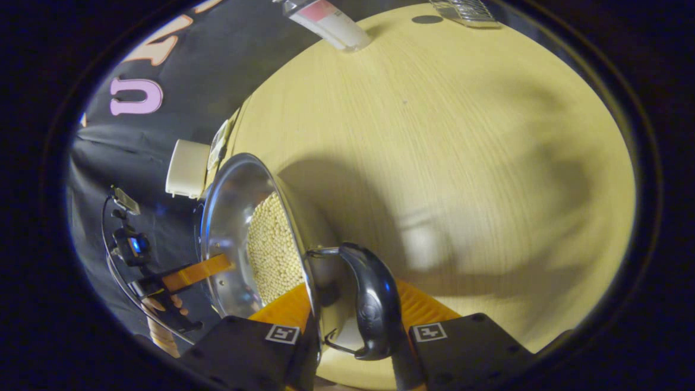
(1) Between the pot at (x=233, y=217) and the point at (x=249, y=136), which is nearer the lens?
Solution: the pot at (x=233, y=217)
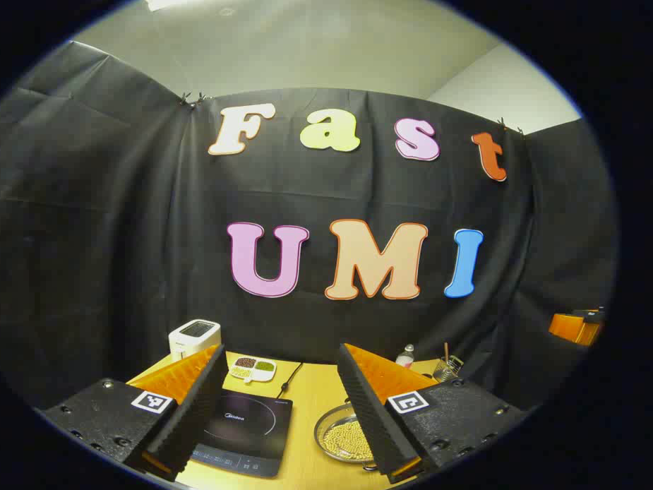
(2) Between the point at (x=169, y=275) and the white toaster at (x=194, y=337), which is nearer the lens?
Solution: the white toaster at (x=194, y=337)
